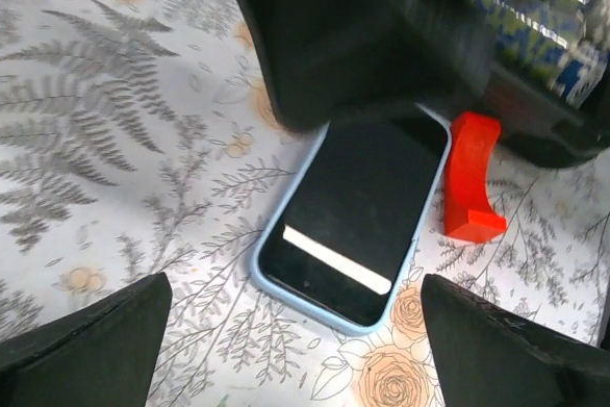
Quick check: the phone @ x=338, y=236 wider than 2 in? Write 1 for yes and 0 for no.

1

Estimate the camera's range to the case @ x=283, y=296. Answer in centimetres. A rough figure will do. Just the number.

22

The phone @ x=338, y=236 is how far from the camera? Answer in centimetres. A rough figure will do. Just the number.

24

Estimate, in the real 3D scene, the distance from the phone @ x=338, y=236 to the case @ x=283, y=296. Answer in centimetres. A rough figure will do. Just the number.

4

